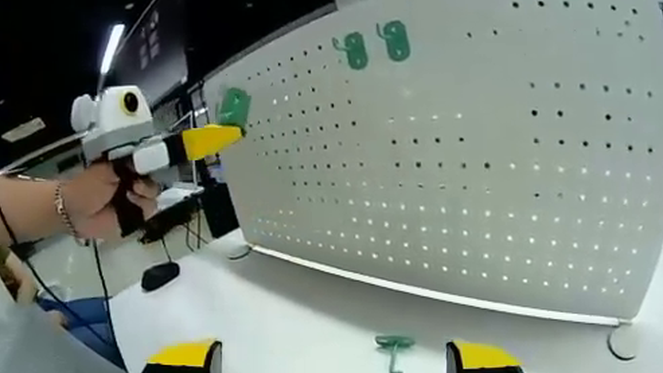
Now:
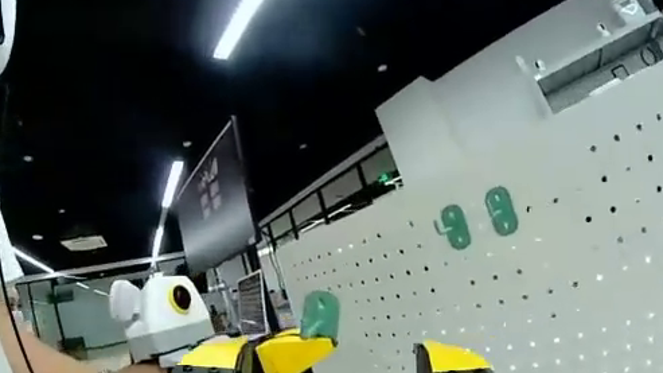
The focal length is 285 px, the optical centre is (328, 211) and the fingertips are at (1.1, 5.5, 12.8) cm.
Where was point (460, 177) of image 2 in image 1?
[364, 10]
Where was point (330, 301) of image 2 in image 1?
[244, 97]
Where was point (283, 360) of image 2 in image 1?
[200, 140]
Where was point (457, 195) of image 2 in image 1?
[360, 25]
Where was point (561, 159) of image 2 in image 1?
[455, 7]
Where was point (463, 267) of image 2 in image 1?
[359, 85]
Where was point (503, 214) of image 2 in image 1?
[397, 43]
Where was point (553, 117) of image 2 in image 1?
out of view
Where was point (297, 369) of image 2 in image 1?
[210, 148]
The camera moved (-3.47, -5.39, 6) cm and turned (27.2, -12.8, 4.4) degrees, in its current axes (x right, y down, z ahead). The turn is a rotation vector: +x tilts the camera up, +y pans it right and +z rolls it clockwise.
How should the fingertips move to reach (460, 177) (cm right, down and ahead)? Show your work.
Same point in image 1: (364, 10)
Lens distortion: too large to triangulate
Estimated depth ≈ 25.5 cm
Right of the camera ≈ 12.9 cm
Down from the camera ≈ -3.3 cm
Offset = (right, down, depth) − fingertips = (12.9, -3.3, 25.5) − (1.1, 5.5, 12.8) = (11.8, -8.8, 12.7) cm
If I closed now, would that point be between the fingertips? no
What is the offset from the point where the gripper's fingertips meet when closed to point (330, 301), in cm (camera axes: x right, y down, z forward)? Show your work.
Same point in image 1: (244, 97)
Lens distortion: too large to triangulate
Estimated depth ≈ 18.4 cm
Right of the camera ≈ 0.2 cm
Down from the camera ≈ 6.1 cm
Offset = (right, down, depth) − fingertips = (0.2, 6.1, 18.4) − (1.1, 5.5, 12.8) = (-0.9, 0.6, 5.6) cm
If I closed now, would that point be between the fingertips? no
